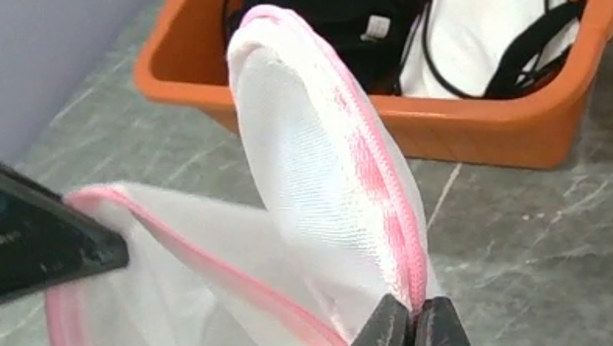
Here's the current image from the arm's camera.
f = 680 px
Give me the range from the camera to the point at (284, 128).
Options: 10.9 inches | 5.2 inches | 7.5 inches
7.5 inches
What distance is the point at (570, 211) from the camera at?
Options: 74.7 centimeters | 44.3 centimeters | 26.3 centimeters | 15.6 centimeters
44.3 centimeters
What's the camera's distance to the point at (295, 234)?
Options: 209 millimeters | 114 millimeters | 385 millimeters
209 millimeters
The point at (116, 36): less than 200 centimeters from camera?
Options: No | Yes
Yes
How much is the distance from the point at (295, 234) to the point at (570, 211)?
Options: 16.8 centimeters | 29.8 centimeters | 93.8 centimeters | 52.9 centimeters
29.8 centimeters
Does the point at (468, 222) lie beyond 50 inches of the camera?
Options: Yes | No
No
